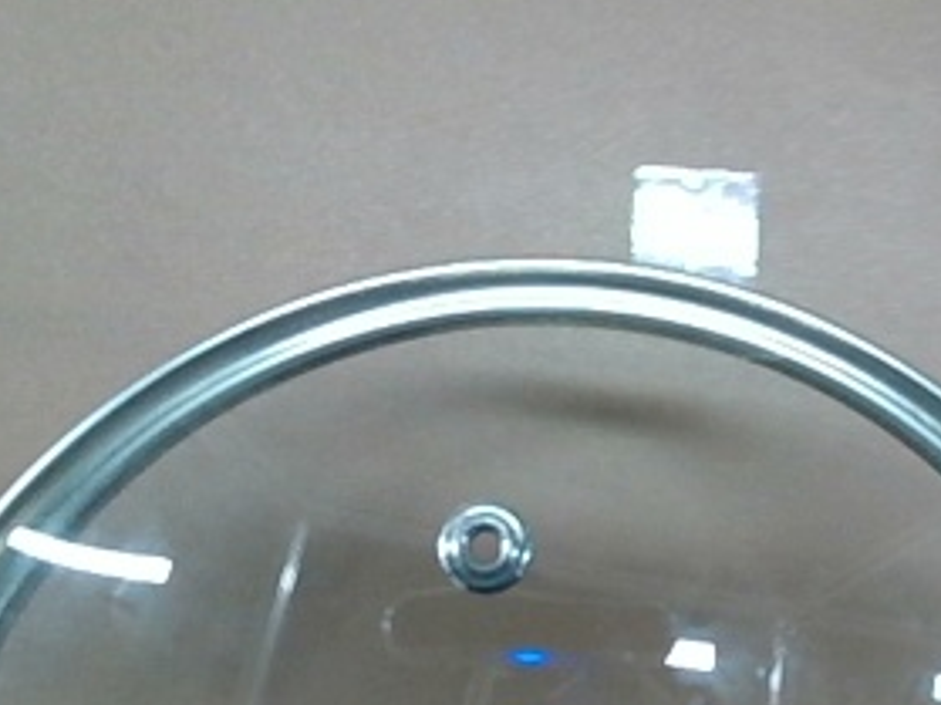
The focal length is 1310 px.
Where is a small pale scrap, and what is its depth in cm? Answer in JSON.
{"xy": [693, 217], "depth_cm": 26.3}
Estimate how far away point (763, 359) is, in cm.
17.1
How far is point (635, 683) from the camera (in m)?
0.259
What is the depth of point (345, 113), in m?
0.261
